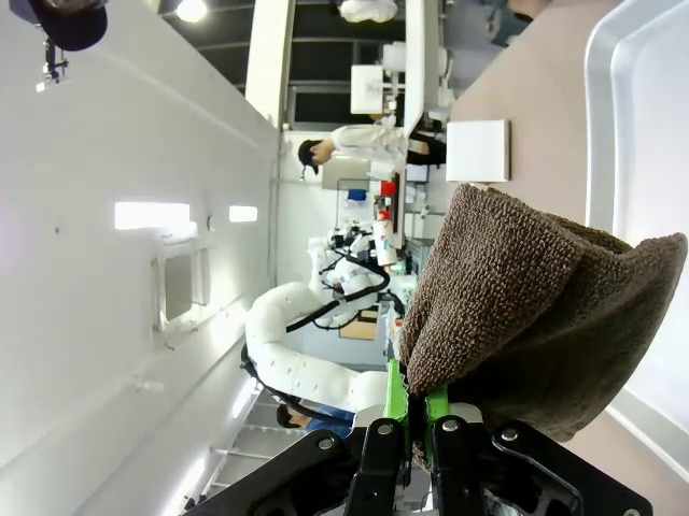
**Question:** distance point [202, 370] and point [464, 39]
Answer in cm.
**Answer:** 394 cm

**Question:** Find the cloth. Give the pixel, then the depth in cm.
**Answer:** [538, 312], 10 cm

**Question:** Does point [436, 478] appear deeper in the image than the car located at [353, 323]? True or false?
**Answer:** I can't tell, because I don't see any car.

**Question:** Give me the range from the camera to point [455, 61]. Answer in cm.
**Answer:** 349 cm

